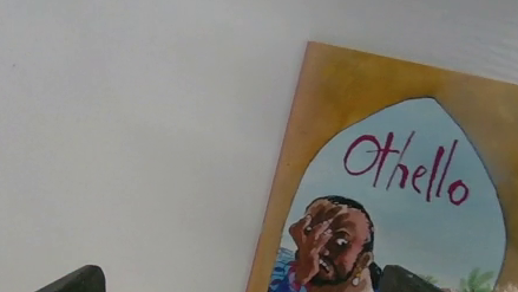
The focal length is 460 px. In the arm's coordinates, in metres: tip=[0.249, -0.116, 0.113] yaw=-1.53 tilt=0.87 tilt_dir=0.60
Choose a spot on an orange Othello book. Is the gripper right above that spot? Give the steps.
Orange Othello book: pixel (439, 173)
Going straight down, the gripper lands at: (346, 225)
Gap right in the image ≈ 0.042 m
Gap up in the image ≈ 0.029 m
Image right, in the arm's axes = (cos(yaw), sin(yaw)) = (cos(-1.53), sin(-1.53)) = (0.041, -0.999)
Image up, in the arm's axes = (-sin(yaw), cos(yaw)) = (0.999, 0.041)
Move = gap right × image right + gap up × image up = 0.042 × (0.041, -0.999) + 0.029 × (0.999, 0.041) = (0.031, -0.041) m
Target = tip + move = (0.249, -0.116) + (0.031, -0.041) = (0.280, -0.157) m
Distance to move = √(0.031² + (-0.041)²) = 0.051 m
Lined up (within 0.02 m)? 0.051 ≥ 0.02, so no
